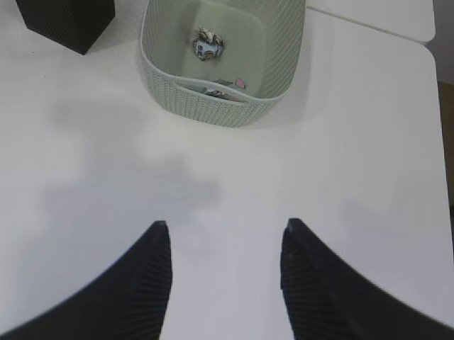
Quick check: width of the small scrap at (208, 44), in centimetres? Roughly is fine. Best guess: 4 cm.
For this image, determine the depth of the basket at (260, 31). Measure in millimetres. Roughly 462 mm.
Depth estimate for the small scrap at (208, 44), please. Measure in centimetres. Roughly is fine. It's 42 cm away.
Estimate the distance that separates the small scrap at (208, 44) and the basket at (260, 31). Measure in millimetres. Approximately 83 mm.
